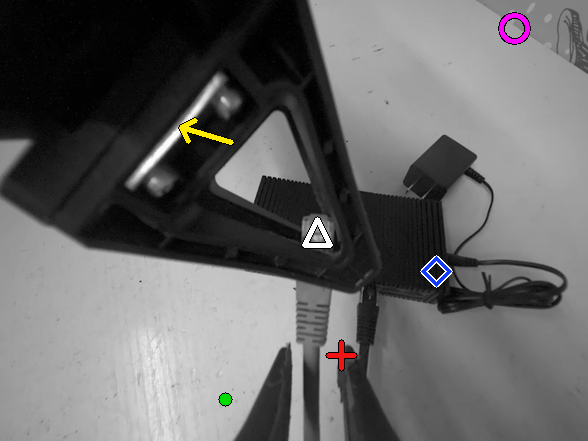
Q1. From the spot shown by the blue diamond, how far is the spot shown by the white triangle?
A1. 11.5 centimetres.

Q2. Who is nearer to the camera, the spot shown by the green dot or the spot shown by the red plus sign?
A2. The spot shown by the red plus sign.

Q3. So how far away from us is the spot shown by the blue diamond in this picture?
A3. 15.4 centimetres.

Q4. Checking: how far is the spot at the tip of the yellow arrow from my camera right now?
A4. 4.9 centimetres.

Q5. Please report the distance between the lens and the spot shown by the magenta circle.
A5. 32.5 centimetres.

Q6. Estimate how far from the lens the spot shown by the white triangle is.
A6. 8.3 centimetres.

